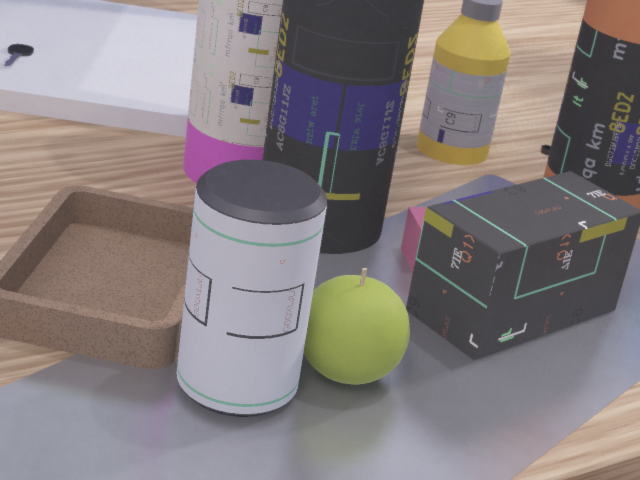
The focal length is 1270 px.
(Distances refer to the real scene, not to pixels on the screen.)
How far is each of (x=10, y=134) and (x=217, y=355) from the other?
0.36 meters

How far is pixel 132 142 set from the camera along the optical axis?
0.95m

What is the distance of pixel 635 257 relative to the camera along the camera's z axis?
0.90 meters

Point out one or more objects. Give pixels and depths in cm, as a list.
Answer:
- box [521,262]: 72.9 cm
- bottle [465,86]: 96.5 cm

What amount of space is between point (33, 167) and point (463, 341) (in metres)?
0.34

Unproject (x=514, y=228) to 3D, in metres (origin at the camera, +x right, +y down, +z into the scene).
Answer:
(0.114, -0.007, 0.741)

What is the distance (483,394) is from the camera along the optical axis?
0.72 meters

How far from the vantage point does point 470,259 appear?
730mm

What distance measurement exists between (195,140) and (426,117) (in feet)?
0.66

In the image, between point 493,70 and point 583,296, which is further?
point 493,70

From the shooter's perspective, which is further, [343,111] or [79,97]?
[79,97]

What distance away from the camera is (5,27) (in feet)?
3.52

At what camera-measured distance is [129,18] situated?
113.7cm

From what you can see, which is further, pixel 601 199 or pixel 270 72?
pixel 270 72

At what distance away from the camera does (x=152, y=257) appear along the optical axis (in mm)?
794

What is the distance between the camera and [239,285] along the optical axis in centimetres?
62.4

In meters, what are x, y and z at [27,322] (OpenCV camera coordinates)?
(-0.159, 0.045, 0.691)

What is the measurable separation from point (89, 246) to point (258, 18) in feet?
0.61
